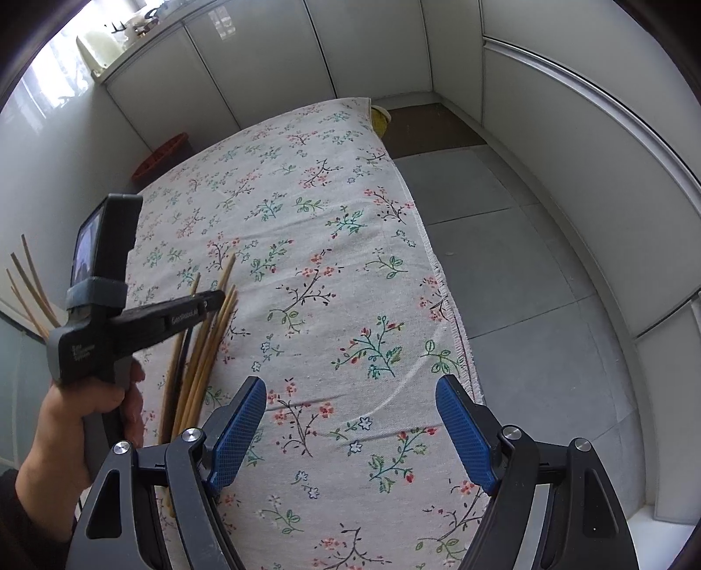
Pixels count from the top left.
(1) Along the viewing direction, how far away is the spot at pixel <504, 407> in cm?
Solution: 41.6 cm
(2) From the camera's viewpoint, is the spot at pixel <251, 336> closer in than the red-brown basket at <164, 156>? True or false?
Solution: true
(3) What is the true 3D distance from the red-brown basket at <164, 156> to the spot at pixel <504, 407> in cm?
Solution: 111.8 cm
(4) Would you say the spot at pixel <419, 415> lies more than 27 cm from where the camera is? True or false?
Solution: false
